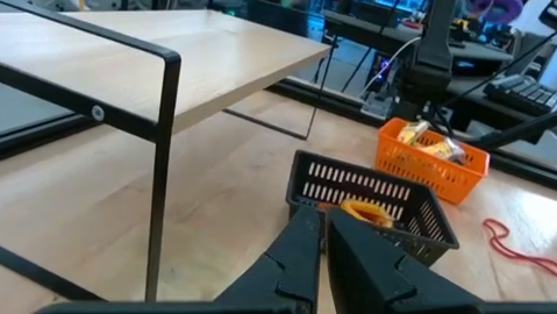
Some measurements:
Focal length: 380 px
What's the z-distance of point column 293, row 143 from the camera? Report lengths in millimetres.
It's 570 mm away.
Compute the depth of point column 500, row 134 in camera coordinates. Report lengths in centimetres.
I'd estimate 67.4 cm.
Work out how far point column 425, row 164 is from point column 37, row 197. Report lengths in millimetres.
That's roughly 446 mm.
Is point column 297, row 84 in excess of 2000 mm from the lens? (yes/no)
No.
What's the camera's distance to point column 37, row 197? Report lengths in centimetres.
I'd say 33.7 cm.
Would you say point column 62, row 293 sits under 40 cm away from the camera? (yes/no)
Yes.
